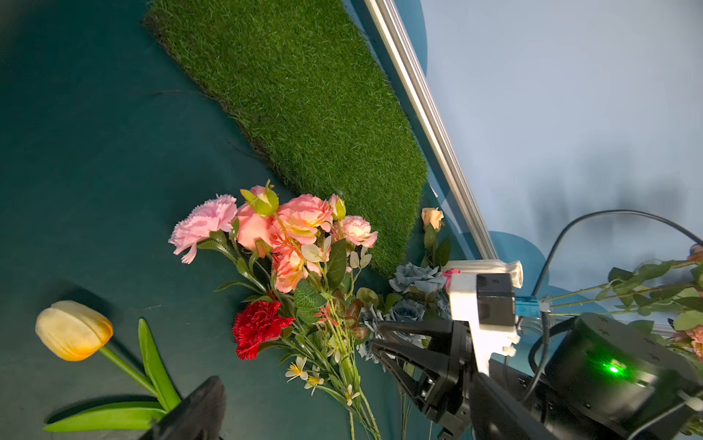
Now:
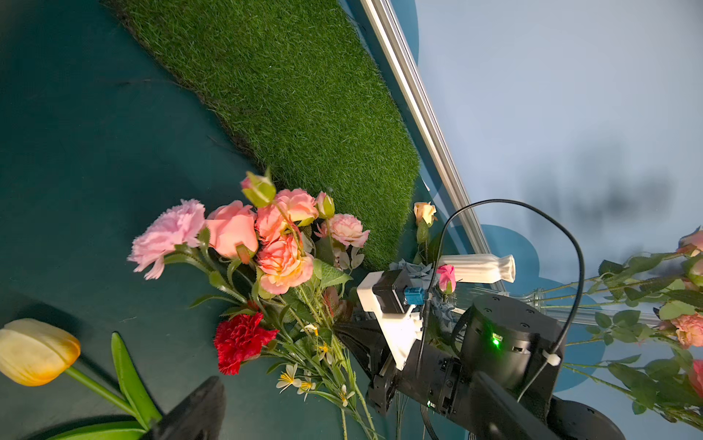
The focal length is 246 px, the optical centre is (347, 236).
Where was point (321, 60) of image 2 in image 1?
[333, 71]
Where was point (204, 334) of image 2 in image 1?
[221, 325]
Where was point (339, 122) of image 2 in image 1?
[350, 129]
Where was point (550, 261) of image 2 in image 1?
[558, 268]
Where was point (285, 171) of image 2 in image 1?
[298, 175]
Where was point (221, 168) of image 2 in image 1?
[240, 170]
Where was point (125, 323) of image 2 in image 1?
[150, 311]
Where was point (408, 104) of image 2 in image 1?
[416, 112]
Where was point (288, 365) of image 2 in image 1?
[298, 357]
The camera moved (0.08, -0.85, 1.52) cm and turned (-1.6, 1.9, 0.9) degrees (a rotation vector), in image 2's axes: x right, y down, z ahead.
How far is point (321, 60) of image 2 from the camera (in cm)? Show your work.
Match in image 1: (333, 71)
Lens distortion: small, but non-square pixels can throw off triangulation
Estimated depth ≈ 35.7 cm
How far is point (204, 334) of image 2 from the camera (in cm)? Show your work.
Match in image 1: (221, 325)
Lens distortion: small, but non-square pixels can throw off triangulation
Estimated depth ≈ 25.5 cm
